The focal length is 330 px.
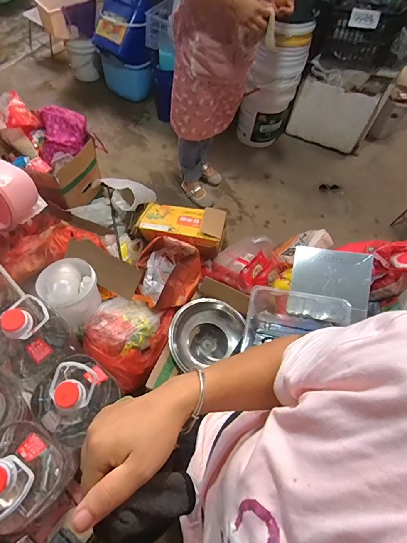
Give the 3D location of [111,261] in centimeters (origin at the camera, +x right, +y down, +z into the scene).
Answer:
(-37.9, -4.2, 132.6)

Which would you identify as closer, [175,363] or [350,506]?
[350,506]

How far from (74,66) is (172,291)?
1.709 metres

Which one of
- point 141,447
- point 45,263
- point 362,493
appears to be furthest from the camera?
point 45,263

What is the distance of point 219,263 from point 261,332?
43.5cm

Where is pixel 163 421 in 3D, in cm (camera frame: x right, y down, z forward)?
(-3.7, 13.4, 29.7)

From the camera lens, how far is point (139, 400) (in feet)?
1.046

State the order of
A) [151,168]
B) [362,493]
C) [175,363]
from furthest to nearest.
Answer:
[151,168]
[175,363]
[362,493]

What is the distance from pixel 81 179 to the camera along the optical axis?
59.73 inches

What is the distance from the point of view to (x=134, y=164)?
1854mm

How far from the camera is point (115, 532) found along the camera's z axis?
0.260 meters

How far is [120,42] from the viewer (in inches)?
70.46

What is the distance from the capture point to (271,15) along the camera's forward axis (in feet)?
3.302

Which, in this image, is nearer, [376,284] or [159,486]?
[159,486]

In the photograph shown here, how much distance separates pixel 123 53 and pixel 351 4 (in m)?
1.151

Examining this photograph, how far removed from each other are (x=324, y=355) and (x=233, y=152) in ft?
5.945

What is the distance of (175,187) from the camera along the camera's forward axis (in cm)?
180.3

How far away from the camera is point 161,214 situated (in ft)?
4.746

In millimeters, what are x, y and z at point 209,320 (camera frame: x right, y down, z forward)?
(20, 180, 1238)

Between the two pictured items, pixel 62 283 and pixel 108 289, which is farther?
pixel 108 289

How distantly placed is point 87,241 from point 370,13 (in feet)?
4.972

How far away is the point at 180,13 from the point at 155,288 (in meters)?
0.977

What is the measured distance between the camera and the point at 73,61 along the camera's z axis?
6.566 ft
